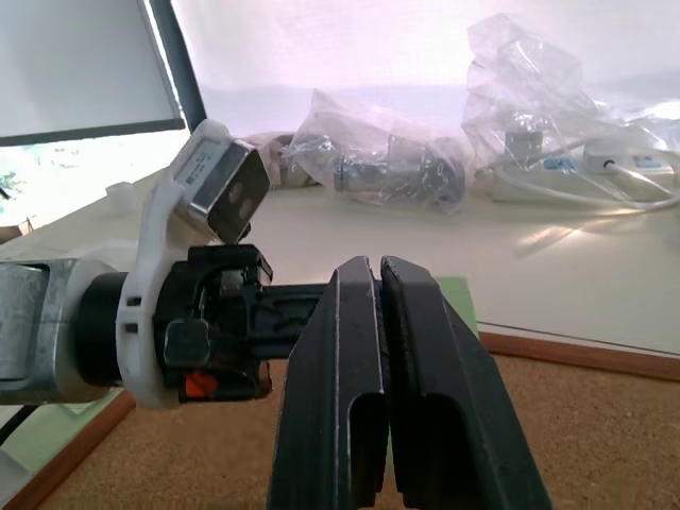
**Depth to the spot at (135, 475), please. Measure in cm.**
About 23.5 centimetres

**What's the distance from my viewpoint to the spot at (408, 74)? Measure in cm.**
About 77.3 centimetres

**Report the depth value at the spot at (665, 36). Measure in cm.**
About 59.7 centimetres

